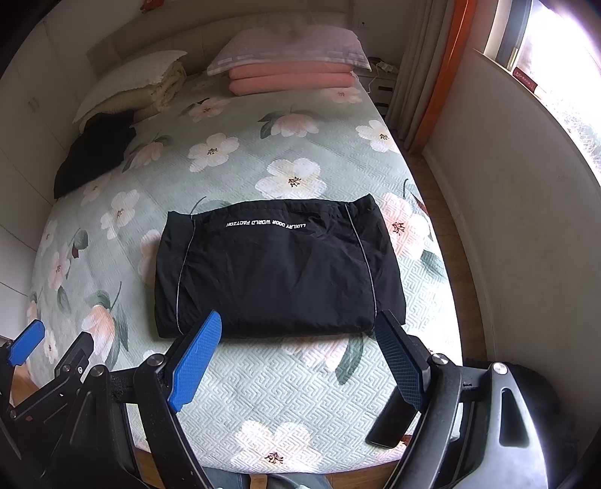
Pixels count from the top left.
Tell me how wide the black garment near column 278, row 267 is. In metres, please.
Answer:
Close to 0.296 metres.
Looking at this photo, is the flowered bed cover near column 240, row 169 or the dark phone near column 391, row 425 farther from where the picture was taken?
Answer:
My answer is the flowered bed cover.
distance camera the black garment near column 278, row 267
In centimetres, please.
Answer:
The black garment near column 278, row 267 sits about 44.8 centimetres away.
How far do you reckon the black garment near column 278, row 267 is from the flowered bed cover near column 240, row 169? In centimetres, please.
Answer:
About 40.1 centimetres apart.
